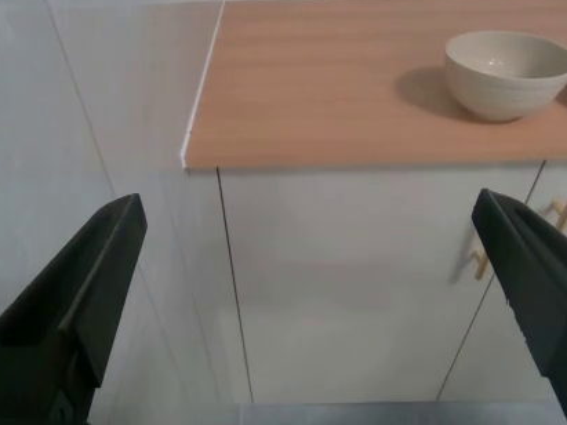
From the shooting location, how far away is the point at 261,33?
79.0cm

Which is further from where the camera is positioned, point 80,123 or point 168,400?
point 168,400

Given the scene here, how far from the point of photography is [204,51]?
652 millimetres

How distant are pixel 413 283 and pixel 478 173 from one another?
215mm

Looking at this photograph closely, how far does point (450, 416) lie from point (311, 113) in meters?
0.858

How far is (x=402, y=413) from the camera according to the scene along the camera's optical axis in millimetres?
1049

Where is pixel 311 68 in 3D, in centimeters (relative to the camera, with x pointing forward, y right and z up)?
(67.6, 4.2, 21.6)

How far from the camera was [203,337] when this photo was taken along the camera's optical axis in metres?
0.589

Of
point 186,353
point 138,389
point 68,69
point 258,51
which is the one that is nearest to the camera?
point 68,69

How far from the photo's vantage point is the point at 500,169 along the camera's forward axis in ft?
1.745

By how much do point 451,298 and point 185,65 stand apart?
0.530 meters

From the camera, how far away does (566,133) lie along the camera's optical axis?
1.709ft

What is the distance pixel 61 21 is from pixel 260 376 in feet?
2.488

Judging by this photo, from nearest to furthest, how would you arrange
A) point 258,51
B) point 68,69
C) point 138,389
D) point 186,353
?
1. point 68,69
2. point 138,389
3. point 186,353
4. point 258,51

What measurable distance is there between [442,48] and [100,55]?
613mm

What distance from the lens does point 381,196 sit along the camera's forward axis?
0.554 m

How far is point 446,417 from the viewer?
1041mm

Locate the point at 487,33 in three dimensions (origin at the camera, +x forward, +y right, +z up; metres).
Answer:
(0.578, 0.263, 0.230)

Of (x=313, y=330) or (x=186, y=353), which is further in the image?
(x=313, y=330)

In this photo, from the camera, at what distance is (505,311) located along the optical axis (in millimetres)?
738

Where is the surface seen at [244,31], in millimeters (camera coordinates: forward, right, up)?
(796, -68, 321)

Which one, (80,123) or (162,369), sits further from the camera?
(162,369)

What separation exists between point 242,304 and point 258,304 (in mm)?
26
